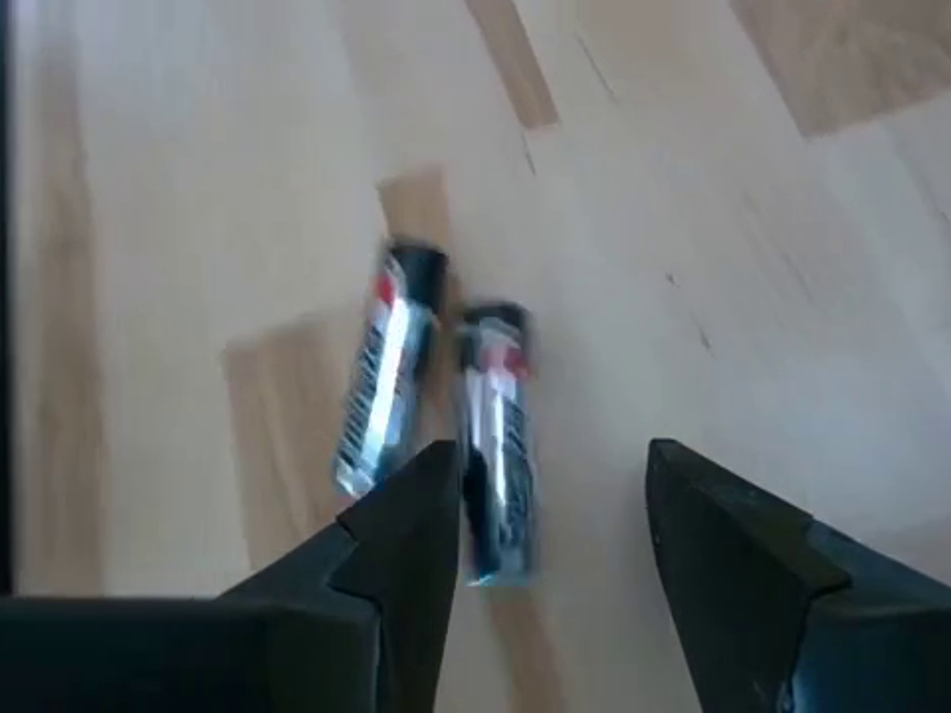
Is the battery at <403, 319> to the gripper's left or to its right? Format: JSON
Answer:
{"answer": "left"}
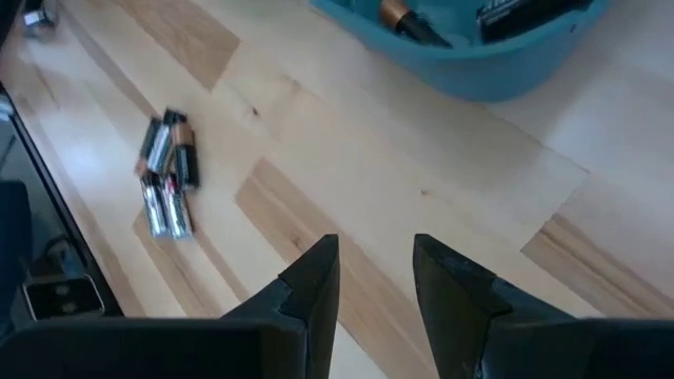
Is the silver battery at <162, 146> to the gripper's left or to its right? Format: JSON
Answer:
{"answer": "left"}
